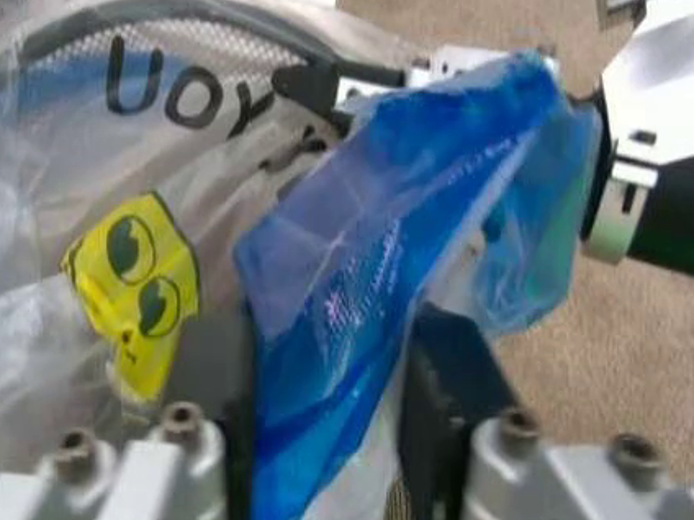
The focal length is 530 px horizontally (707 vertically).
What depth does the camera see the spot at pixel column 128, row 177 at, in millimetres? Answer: Estimated at 234 millimetres.
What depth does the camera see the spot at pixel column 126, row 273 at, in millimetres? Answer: Estimated at 216 millimetres.
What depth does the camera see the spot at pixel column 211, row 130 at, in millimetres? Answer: Estimated at 242 millimetres.
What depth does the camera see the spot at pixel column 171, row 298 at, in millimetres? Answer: Estimated at 222 millimetres.
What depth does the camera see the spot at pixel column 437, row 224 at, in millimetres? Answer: Estimated at 116 millimetres.
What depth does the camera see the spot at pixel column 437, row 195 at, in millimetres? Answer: Estimated at 116 millimetres.
